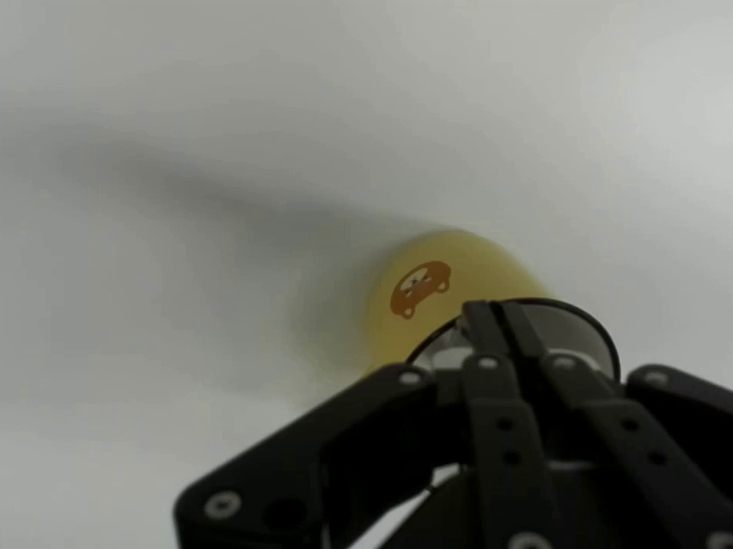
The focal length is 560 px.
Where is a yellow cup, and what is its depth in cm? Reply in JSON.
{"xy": [452, 268], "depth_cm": 23.4}
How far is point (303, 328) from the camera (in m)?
0.279
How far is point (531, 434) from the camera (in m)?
0.096
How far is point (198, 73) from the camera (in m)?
0.219
